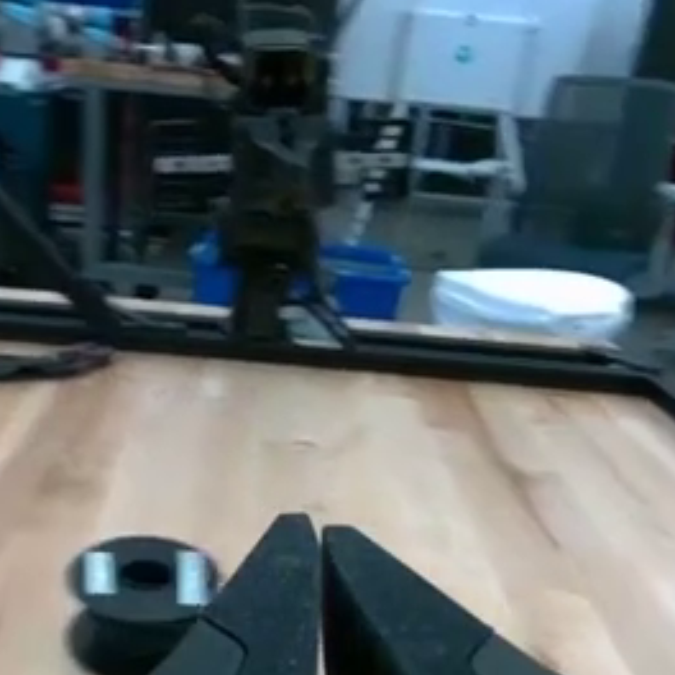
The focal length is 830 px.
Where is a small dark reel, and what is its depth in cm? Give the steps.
Location: (144, 579)
Edge pixels: (77, 658), (175, 543)
Size in pixels = √((175 - 77)² + (658 - 543)²) = 151 px
True size ≈ 6.5 cm
Distance = focal length × true size / size in pixels = 830 × 6.5 / 151 = 35.7 cm
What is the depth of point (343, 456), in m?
0.576
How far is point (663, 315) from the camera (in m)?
3.898
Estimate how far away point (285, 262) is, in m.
0.731
